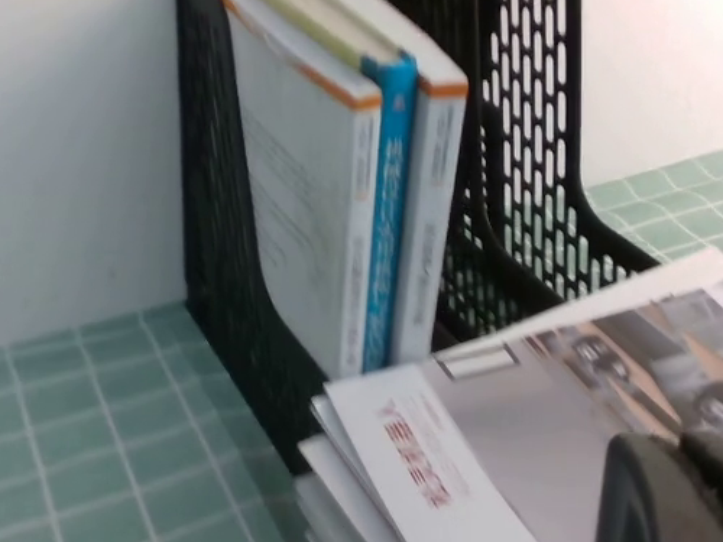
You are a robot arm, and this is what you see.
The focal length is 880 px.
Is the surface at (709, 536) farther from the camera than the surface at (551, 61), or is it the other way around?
the surface at (551, 61)
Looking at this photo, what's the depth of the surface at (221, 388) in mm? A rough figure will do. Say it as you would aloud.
six hundred two millimetres
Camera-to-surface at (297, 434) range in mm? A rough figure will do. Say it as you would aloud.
five hundred twenty-four millimetres
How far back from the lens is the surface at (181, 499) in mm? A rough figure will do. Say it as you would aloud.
five hundred eighteen millimetres
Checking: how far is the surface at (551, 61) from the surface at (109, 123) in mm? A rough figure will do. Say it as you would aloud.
three hundred millimetres
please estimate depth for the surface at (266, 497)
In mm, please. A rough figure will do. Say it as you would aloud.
five hundred twenty-two millimetres
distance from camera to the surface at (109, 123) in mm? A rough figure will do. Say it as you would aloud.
five hundred seventy millimetres
